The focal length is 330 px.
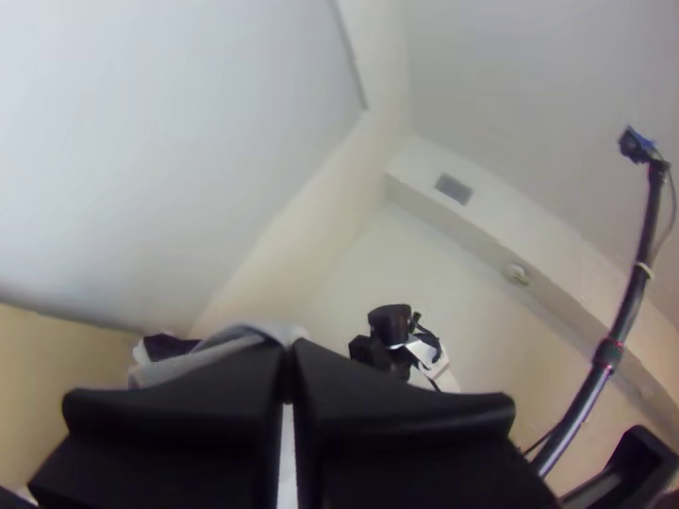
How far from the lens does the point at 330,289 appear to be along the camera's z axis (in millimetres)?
2178

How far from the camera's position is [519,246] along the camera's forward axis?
1689mm

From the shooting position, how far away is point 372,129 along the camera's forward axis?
160.9cm

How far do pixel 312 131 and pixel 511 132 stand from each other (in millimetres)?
1071

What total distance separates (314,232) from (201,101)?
0.997 metres

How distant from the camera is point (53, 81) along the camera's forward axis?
0.391 metres

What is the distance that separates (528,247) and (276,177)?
1449mm

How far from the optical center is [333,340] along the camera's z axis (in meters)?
2.048

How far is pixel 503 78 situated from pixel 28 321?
1872 mm

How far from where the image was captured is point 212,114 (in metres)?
0.815

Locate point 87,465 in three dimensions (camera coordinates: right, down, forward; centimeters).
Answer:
(-3.3, 3.0, 2.7)

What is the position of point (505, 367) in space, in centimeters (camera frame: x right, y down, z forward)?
(108.7, 69.9, 180.8)

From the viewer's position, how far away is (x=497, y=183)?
1.840 m

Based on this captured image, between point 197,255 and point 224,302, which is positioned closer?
point 197,255

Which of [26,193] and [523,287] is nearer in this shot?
[26,193]

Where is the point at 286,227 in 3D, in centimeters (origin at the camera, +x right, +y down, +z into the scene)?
(-23.6, -12.1, 143.7)

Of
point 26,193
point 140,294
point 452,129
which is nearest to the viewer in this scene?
point 26,193

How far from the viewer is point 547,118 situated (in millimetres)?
1216

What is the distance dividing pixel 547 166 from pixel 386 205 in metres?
1.186

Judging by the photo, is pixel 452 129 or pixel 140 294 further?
pixel 452 129

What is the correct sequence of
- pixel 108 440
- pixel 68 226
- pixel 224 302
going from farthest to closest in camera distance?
pixel 224 302 → pixel 68 226 → pixel 108 440

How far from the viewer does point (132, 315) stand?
0.931 m

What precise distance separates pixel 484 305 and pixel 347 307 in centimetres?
91.7
